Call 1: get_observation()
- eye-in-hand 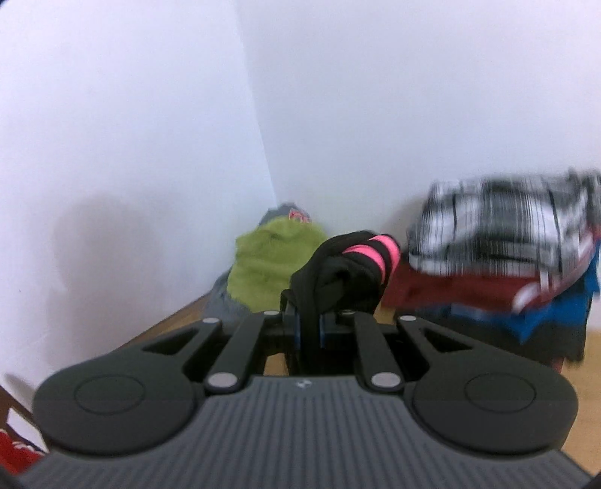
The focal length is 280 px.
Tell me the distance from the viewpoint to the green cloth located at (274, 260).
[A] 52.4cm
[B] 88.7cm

[B] 88.7cm

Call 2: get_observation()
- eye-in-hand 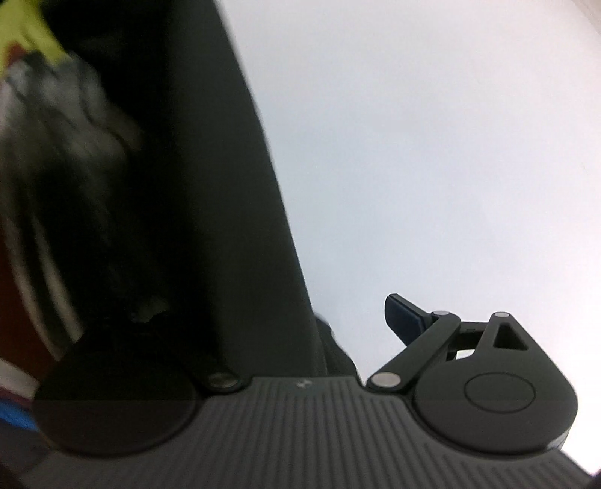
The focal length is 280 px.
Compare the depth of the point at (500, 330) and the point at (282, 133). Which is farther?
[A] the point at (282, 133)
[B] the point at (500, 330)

[A] the point at (282, 133)

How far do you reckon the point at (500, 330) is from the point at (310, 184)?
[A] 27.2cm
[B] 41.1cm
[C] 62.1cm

[A] 27.2cm

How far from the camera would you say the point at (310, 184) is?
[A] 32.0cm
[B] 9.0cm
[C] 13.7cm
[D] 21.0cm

[A] 32.0cm

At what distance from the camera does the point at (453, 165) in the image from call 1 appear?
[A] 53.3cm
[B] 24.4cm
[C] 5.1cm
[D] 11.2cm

[A] 53.3cm

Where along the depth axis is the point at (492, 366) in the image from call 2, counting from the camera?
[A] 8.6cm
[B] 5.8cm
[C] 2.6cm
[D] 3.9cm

[B] 5.8cm

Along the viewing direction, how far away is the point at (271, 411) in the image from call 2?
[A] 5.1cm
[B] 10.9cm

[A] 5.1cm

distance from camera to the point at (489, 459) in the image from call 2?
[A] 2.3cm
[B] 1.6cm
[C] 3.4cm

[C] 3.4cm

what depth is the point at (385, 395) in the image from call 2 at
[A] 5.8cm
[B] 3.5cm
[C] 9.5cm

[A] 5.8cm

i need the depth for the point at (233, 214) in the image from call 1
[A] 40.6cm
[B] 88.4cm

[B] 88.4cm

